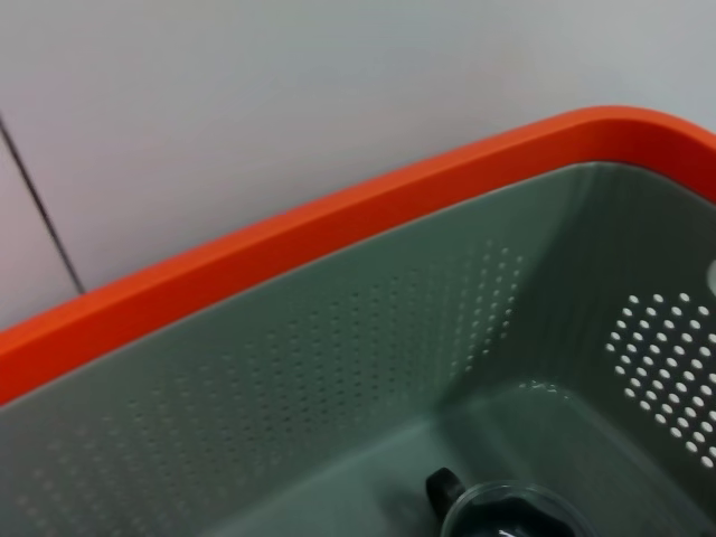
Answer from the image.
Prompt: Please tell me the depth of the spot at pixel (505, 458) as seen from the camera.
(A) 215 mm (B) 385 mm
Response: (B) 385 mm

Prompt: Please tell me the depth of the spot at pixel (167, 403) as seen from the camera.
(A) 134 mm (B) 566 mm (C) 275 mm (D) 65 mm
Response: (C) 275 mm

Prompt: Find the difference in distance from the camera, the spot at pixel (457, 264) versus the spot at pixel (18, 291).
(A) 114 mm (B) 42 mm (C) 186 mm (D) 69 mm
Response: (B) 42 mm

Prompt: Between the spot at pixel (477, 352) and the spot at pixel (95, 27), which is nearer the lens?
(A) the spot at pixel (477, 352) (B) the spot at pixel (95, 27)
Response: (B) the spot at pixel (95, 27)

Prompt: Depth to the spot at pixel (172, 464), please.
(A) 194 mm (B) 484 mm (C) 306 mm (D) 122 mm
Response: (C) 306 mm

